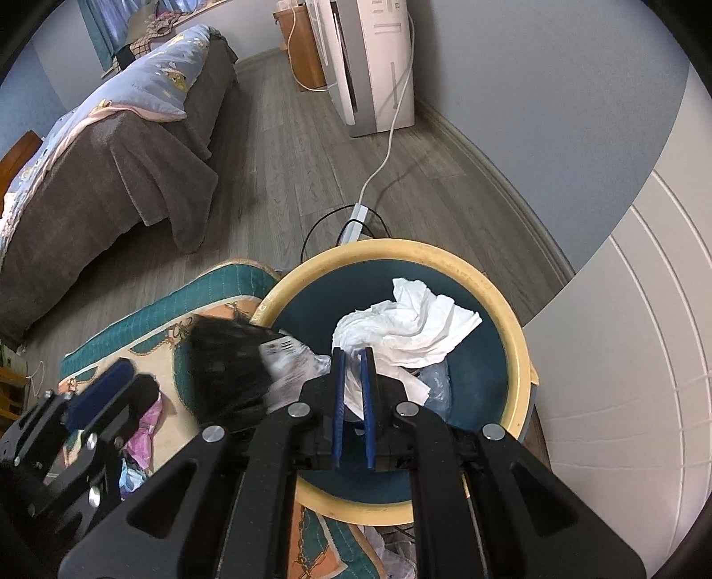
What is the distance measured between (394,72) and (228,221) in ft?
2.22

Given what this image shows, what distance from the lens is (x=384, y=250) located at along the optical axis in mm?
271

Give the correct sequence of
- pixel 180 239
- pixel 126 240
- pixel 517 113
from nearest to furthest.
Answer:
pixel 517 113 < pixel 180 239 < pixel 126 240

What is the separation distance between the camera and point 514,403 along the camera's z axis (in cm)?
18.2

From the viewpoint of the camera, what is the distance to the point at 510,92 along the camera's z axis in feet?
1.25

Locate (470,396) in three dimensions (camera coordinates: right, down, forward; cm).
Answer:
(13.7, 12.1, 28.0)

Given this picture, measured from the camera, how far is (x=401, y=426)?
7.3cm

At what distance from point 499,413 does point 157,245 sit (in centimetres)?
99.3

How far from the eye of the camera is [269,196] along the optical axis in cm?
74.1

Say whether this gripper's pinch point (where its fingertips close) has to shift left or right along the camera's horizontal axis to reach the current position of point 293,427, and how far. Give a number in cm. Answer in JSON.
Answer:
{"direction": "left", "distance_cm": 1.8}

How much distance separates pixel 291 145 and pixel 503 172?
2.308 ft

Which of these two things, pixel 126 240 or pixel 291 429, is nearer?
pixel 291 429

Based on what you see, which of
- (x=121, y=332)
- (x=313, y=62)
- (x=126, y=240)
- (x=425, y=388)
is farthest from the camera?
(x=313, y=62)

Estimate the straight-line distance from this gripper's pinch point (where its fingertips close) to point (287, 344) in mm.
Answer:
47

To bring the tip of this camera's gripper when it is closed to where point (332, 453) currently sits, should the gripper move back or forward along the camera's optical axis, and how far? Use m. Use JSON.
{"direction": "back", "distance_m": 0.066}

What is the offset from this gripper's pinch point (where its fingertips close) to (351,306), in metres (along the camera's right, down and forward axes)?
(-0.002, -0.019, 0.194)

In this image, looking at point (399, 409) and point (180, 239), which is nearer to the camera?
point (399, 409)

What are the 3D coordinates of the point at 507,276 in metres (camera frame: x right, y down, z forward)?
(0.330, -0.032, 0.515)

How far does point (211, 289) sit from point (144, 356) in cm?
14.2

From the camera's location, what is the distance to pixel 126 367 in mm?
113

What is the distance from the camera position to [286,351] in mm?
154

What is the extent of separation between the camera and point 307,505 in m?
0.17

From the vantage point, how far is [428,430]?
2.64 inches

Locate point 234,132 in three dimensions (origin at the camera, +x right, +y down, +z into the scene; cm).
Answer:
(-54.3, -73.4, 102.6)

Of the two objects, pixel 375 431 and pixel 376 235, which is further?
pixel 376 235

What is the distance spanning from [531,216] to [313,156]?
66.0 centimetres

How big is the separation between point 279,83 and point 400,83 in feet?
3.65
